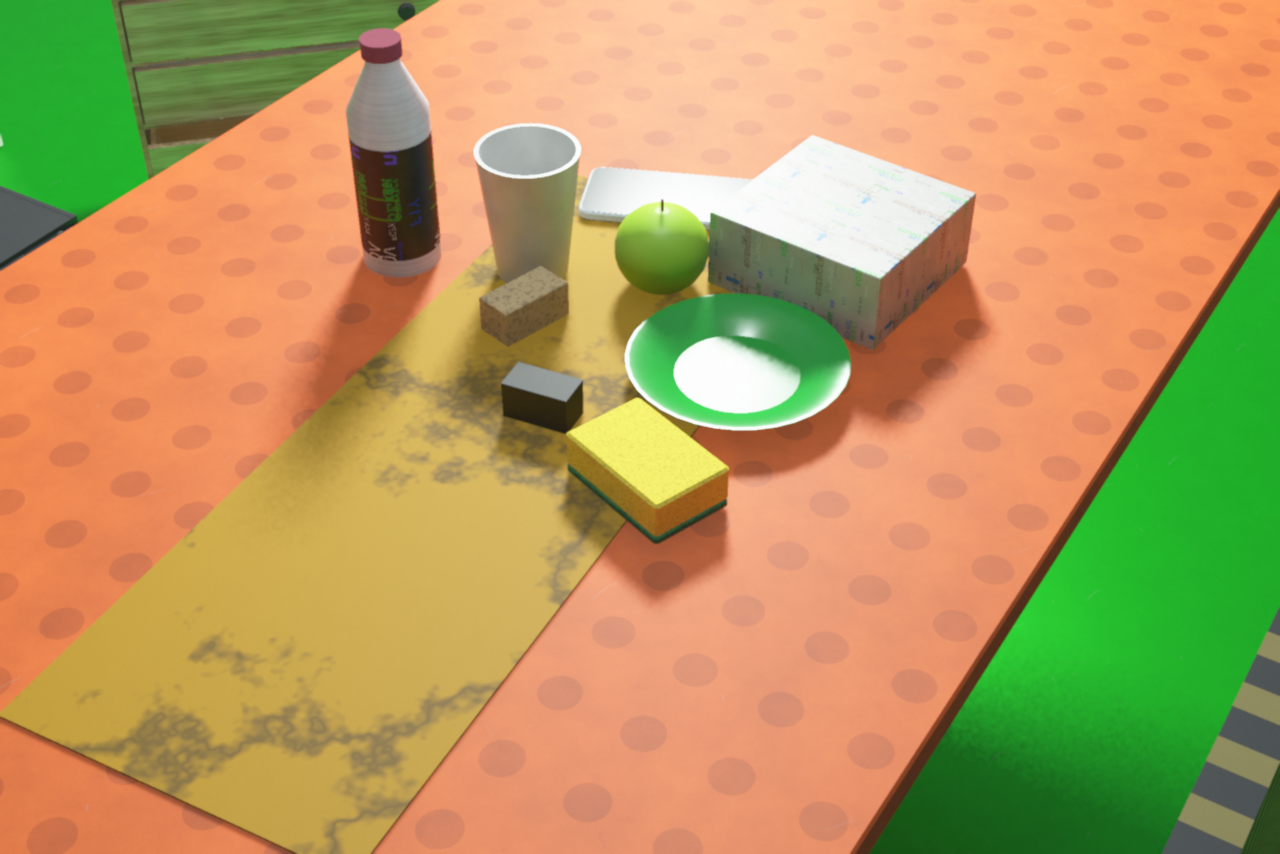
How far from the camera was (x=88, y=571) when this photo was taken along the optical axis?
107.4 cm

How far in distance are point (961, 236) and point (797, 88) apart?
0.318 metres

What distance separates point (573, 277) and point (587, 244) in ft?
0.154

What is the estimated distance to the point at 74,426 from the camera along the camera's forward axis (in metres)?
1.185

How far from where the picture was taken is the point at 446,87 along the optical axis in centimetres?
156.0

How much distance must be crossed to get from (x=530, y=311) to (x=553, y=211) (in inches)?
3.04

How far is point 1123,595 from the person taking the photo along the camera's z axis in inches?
86.92

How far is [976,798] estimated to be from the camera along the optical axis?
195.6cm

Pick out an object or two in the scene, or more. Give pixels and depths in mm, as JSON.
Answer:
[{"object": "box", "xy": [524, 306], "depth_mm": 1243}, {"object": "sponge", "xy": [647, 470], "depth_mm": 1096}]

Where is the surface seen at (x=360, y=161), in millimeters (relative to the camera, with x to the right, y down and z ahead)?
(-207, -196, 1269)

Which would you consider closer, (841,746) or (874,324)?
(841,746)

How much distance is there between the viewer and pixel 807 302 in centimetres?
126.4

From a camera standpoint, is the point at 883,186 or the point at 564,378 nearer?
the point at 564,378

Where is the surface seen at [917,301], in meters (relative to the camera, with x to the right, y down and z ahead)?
(0.208, -0.094, 1.284)

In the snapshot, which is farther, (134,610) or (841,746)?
(134,610)

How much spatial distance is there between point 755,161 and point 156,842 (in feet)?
2.592

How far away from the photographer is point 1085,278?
1.325 m

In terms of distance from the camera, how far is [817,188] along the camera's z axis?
1302 mm
